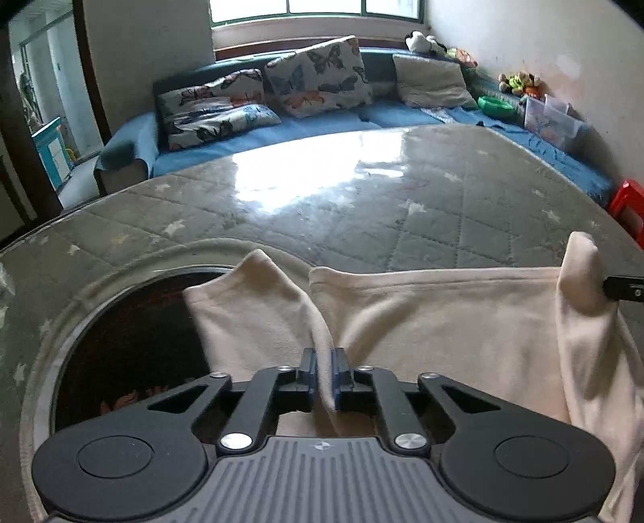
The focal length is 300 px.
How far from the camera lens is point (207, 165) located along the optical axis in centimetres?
38.8

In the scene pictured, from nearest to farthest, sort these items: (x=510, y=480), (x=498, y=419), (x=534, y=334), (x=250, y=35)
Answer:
1. (x=510, y=480)
2. (x=498, y=419)
3. (x=534, y=334)
4. (x=250, y=35)

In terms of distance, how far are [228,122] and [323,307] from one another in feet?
4.813

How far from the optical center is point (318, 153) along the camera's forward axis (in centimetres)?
39.2

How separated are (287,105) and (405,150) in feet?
4.731

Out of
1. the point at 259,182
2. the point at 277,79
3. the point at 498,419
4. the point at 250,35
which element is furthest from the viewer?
the point at 250,35

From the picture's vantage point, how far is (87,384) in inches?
6.77

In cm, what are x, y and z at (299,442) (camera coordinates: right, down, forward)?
(-0.6, 3.8, 6.4)

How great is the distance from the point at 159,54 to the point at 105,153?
2.968 feet

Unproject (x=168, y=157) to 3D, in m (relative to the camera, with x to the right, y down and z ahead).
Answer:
(-0.744, -0.611, 1.212)

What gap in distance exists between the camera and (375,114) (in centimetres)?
151.5

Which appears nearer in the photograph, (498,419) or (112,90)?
(498,419)

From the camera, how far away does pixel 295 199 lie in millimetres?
313

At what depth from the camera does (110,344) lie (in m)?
0.198

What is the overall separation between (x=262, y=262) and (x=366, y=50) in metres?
2.077

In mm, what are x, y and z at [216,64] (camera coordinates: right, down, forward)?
(-639, -1315, 1357)

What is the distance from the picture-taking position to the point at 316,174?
34.9 centimetres

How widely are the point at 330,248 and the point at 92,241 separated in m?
0.295

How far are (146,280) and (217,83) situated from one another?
162.9cm

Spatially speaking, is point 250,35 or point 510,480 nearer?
point 510,480

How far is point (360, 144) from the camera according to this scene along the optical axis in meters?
0.414

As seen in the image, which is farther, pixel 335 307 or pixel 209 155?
pixel 209 155

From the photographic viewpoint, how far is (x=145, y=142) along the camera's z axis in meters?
1.044
